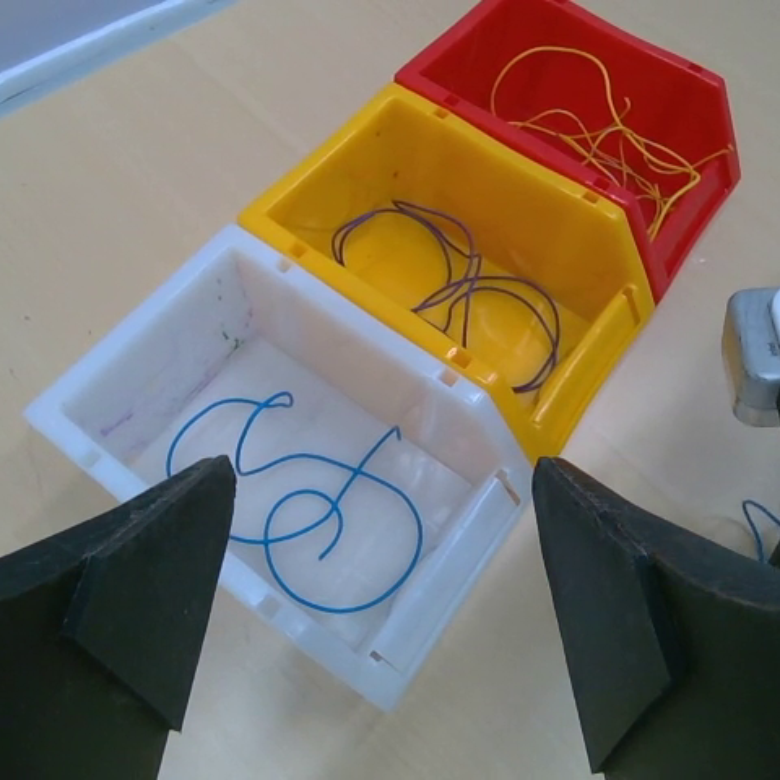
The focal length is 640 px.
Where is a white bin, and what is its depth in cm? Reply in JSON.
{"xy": [242, 325], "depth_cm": 32.7}
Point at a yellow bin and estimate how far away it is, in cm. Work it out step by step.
Position in the image: (541, 228)
Edge pixels: (333, 137), (613, 364)
Size in the image = √((613 - 333)² + (364 - 137)²) = 360 px
Physical size ≈ 17.8 cm
Distance = focal length × physical size / size in the image = 640 × 17.8 / 360 = 31.6 cm
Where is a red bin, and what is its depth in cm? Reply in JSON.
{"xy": [671, 101], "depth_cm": 36.1}
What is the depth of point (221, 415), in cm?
32.5
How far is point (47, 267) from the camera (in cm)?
35.9
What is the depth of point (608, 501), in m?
0.11
